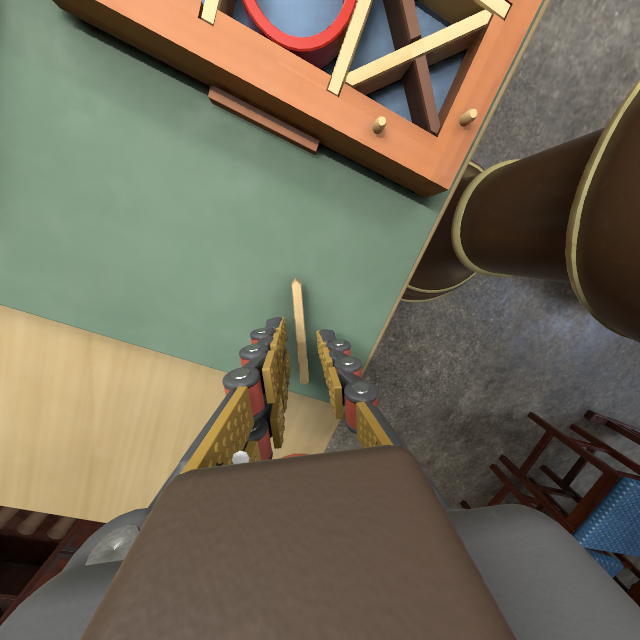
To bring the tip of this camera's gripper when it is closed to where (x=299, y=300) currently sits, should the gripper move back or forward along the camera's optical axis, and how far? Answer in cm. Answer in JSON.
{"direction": "forward", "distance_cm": 3.2}

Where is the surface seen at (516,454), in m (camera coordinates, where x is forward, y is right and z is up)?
(1.460, 1.187, -0.813)

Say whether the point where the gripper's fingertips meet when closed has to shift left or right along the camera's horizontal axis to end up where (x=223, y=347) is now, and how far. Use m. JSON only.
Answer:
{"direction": "left", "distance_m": 0.079}

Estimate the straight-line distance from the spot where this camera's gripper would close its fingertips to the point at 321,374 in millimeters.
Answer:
84

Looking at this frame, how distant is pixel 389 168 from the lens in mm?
178

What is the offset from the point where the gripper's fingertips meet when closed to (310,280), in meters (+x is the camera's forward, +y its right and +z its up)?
(0.048, 0.003, 0.059)

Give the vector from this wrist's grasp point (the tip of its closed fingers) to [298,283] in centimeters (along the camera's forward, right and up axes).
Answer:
(2.8, -0.6, 5.3)

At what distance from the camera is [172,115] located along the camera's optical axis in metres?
0.172

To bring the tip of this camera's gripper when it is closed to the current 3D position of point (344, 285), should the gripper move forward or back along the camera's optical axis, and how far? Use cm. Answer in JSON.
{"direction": "forward", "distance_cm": 5.2}

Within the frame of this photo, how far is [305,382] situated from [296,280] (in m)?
0.093

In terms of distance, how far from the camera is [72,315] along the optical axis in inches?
8.10

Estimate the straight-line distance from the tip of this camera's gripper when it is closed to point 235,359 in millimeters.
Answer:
95

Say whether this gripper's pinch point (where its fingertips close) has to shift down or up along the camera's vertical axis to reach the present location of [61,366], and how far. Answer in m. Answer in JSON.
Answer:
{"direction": "down", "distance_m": 0.021}

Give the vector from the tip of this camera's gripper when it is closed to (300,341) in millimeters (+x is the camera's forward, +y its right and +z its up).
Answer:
(43, -5, 5)

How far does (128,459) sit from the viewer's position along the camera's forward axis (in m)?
0.267

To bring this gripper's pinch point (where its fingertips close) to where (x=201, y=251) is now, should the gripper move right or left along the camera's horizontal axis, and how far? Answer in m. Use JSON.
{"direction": "left", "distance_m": 0.087}

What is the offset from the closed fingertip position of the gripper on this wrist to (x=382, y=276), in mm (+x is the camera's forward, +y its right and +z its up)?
(53, 68, 63)

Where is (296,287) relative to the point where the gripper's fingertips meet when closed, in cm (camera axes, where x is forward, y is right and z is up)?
(2.9, -0.7, 5.0)
